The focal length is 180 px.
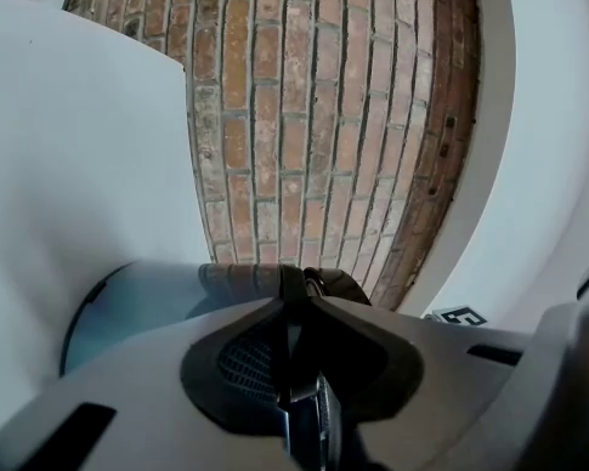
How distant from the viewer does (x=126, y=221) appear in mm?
178

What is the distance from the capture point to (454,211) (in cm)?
42.3

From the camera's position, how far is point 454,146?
0.367 m

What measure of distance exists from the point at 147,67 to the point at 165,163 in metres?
0.146

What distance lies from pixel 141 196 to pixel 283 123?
0.901 ft

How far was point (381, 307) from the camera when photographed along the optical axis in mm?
737

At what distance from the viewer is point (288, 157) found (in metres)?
0.354

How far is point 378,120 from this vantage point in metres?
0.326

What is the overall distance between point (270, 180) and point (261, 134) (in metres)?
0.098

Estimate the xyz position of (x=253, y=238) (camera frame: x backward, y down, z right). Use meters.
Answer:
(-0.458, 0.009, -0.103)

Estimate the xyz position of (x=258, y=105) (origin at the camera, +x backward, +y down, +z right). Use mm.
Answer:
(-290, -244, -71)

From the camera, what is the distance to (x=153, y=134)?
0.199m

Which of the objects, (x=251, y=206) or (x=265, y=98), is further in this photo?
(x=251, y=206)

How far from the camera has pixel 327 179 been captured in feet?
1.282

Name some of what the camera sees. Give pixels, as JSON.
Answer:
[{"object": "black pressure cooker", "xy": [136, 315]}]

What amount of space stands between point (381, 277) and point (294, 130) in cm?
55.4

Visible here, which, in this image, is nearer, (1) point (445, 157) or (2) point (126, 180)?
(2) point (126, 180)

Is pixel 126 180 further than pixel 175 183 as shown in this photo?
No
